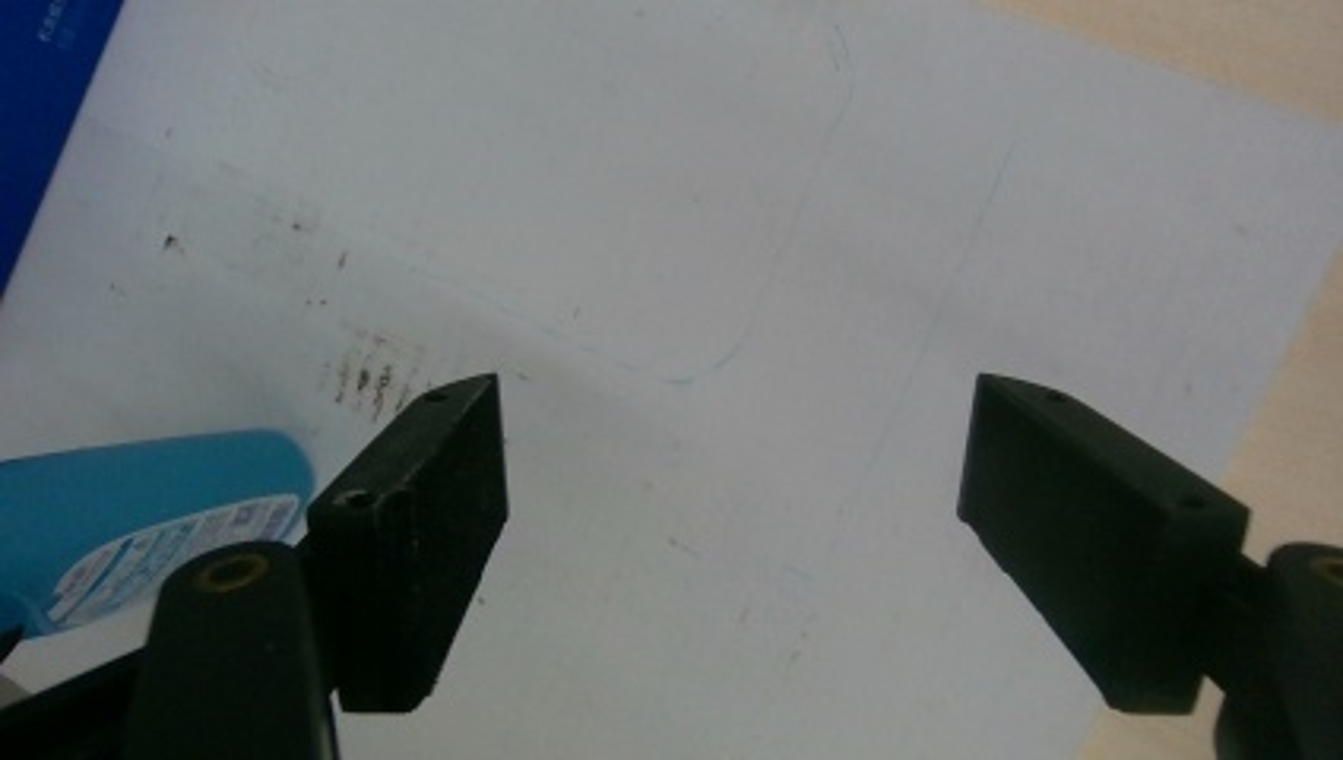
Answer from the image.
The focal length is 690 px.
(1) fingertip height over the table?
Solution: 0.193 metres
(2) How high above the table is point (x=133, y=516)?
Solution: 0.094 metres
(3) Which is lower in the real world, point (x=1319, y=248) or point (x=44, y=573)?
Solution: point (x=1319, y=248)
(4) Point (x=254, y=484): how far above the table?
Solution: 0.041 metres
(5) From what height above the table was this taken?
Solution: 0.305 metres
